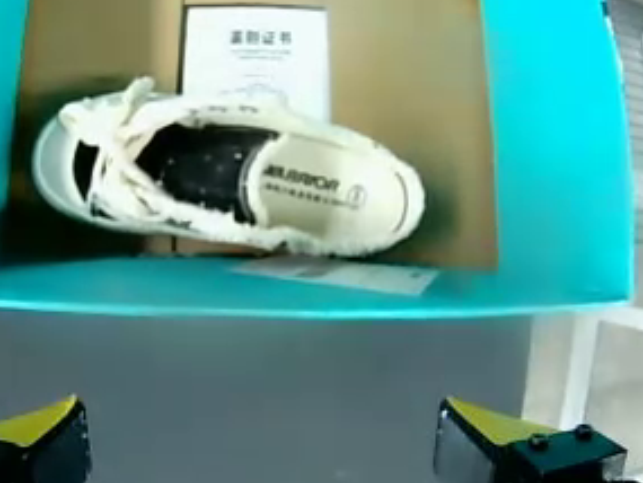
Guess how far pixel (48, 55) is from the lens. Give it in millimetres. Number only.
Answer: 317
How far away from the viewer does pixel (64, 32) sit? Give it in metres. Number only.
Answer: 0.318
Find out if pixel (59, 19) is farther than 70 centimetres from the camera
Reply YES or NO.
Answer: NO
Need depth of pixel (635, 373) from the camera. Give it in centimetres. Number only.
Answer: 120.3
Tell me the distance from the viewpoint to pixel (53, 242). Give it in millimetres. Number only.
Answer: 319
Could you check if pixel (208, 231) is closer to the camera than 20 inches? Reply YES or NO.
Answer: YES
